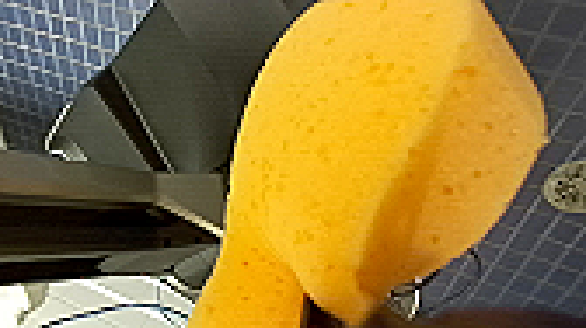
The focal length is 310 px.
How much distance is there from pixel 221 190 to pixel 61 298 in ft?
3.69

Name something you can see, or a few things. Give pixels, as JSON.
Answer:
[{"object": "sponge", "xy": [374, 158]}]

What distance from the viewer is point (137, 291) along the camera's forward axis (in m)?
1.12

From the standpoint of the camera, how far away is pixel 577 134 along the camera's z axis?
0.55 metres

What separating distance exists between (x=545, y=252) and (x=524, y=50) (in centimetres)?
45.6

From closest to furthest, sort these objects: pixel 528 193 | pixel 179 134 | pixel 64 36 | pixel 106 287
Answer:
pixel 179 134, pixel 528 193, pixel 64 36, pixel 106 287

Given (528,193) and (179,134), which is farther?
(528,193)

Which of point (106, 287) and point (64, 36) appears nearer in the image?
point (64, 36)

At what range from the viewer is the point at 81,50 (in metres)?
0.79

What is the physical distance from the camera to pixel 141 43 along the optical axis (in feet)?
1.50

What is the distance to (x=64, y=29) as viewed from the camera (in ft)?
2.54

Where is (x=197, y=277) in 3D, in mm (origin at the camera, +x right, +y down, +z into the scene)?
(-116, 147, 403)

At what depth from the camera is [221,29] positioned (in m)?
0.35

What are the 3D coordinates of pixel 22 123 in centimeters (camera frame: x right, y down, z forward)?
(-85.2, -13.9, 98.3)

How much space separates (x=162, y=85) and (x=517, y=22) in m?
0.58

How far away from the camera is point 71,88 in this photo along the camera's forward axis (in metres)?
0.86

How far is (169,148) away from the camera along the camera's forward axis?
1.599 ft

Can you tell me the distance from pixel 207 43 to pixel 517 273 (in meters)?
0.84
